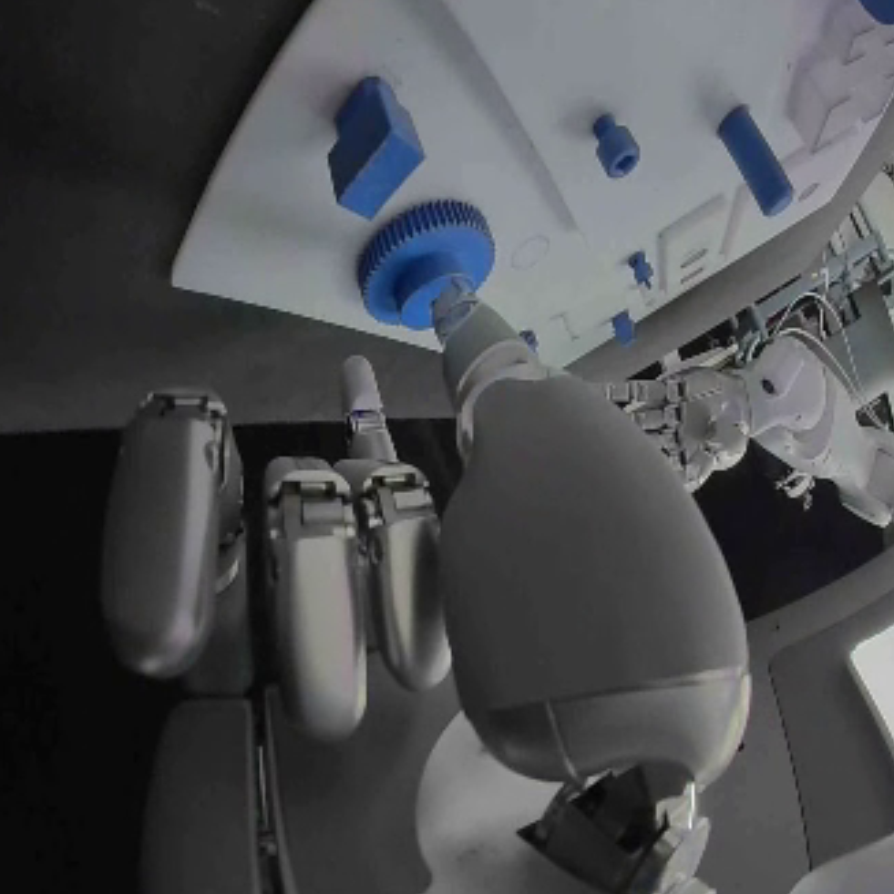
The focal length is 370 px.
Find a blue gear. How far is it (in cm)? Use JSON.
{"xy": [414, 258], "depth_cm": 13.4}
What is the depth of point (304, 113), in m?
0.081
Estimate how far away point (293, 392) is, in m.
0.224
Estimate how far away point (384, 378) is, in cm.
26.0
